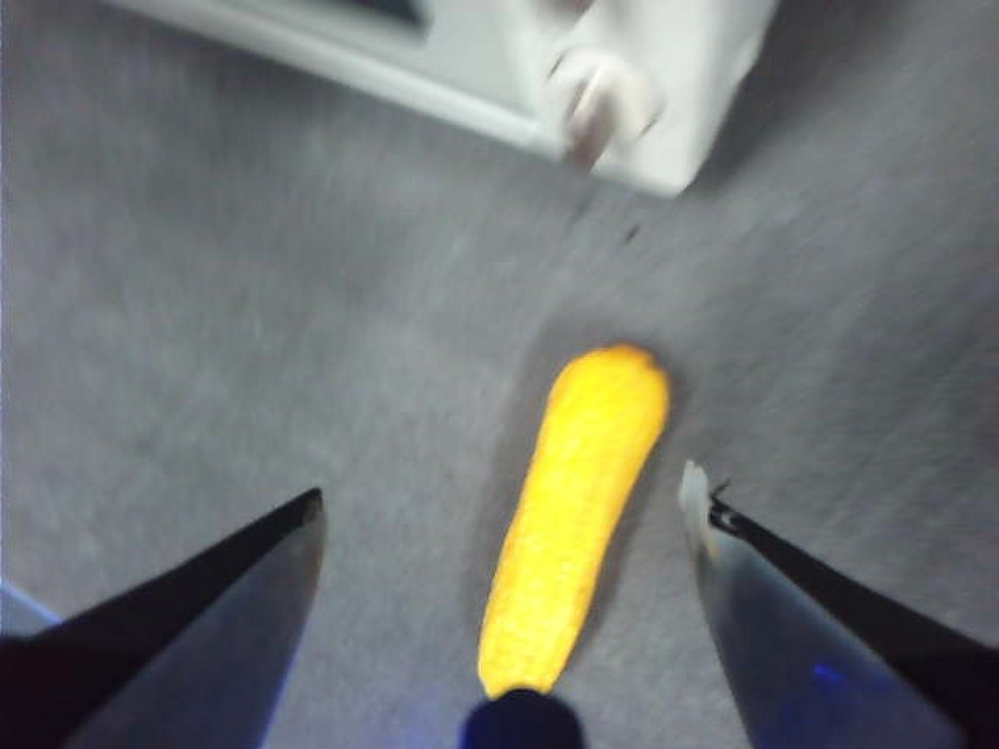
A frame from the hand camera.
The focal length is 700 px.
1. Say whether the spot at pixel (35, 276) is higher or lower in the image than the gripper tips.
Higher.
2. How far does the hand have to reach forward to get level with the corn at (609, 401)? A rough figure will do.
13 centimeters.
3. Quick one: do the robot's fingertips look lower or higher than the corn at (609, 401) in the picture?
Lower.
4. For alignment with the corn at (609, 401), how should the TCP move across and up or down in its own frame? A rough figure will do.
Right by 4 centimeters / down by 3 centimeters.
